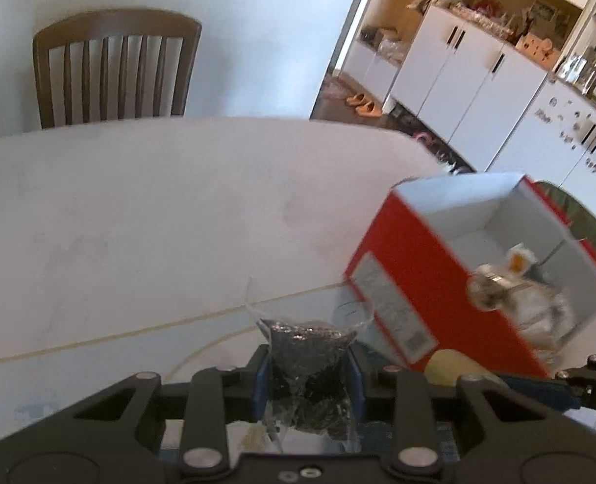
Which of point (161, 15) and point (376, 108) is the camera farther from?
point (376, 108)
farther from camera: point (292, 50) than point (463, 165)? True or false?
false
How far away from the viewer does point (114, 27) sit, in cm?
72.9
Please determine whether point (219, 453) is closer to the camera than point (372, 82). True or false?
true
